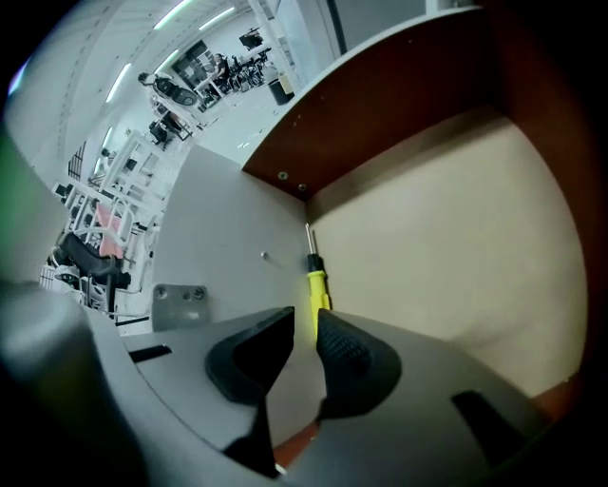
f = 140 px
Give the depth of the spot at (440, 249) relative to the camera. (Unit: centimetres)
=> about 10.2 cm
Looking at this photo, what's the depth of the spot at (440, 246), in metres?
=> about 0.102 m
